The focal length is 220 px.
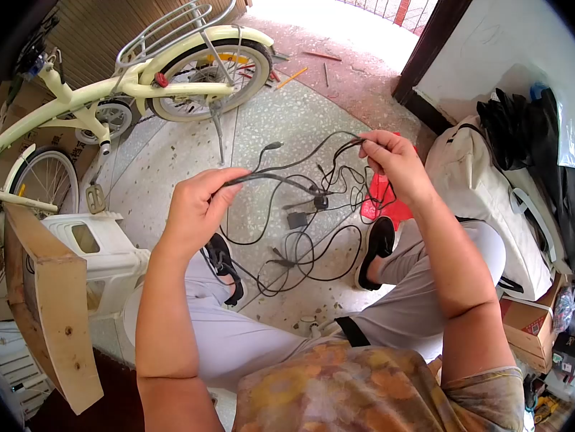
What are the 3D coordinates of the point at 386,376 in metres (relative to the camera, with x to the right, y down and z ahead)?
(0.113, 0.183, 0.186)

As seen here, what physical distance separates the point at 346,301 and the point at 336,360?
0.413 m

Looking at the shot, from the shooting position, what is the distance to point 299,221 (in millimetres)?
662

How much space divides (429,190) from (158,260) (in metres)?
0.322

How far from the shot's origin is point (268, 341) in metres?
0.345

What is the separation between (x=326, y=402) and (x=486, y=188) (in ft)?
1.681

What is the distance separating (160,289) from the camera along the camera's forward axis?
0.645ft

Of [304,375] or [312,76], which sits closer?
[304,375]

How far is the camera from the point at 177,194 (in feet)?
0.692

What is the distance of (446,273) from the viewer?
22.4 cm

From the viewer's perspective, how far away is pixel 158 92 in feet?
1.268

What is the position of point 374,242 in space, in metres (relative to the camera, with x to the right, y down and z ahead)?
(0.242, 0.071, 0.578)

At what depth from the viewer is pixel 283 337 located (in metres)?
0.367

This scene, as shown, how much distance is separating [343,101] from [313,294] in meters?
0.670

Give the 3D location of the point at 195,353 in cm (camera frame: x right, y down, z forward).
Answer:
(-11.9, 17.4, 22.6)

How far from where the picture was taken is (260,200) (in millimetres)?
690

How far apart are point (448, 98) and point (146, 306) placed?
91.6cm

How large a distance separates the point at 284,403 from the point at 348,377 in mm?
80

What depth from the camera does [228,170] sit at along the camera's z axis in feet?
0.752
